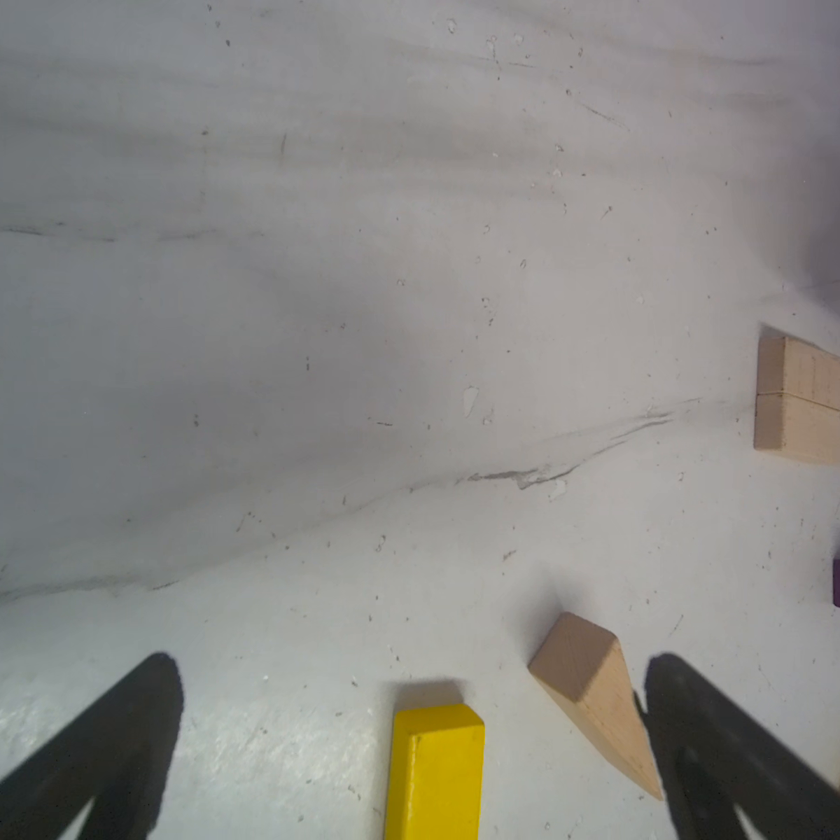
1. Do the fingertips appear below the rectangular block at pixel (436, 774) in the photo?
no
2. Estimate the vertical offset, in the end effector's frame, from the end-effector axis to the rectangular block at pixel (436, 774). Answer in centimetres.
down 8.2
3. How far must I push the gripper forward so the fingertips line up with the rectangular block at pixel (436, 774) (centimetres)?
2.7
